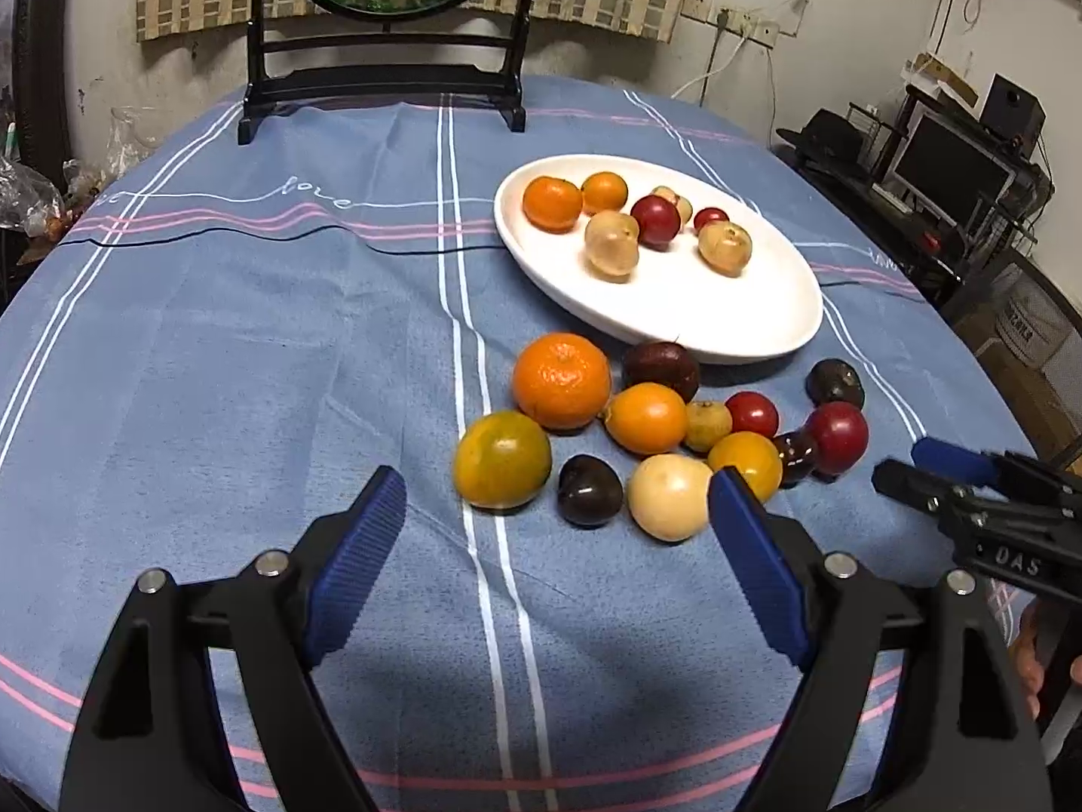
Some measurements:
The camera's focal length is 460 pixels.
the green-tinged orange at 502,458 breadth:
3.7 cm
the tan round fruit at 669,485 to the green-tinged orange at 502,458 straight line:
6.8 cm
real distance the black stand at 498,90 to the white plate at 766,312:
44.5 cm
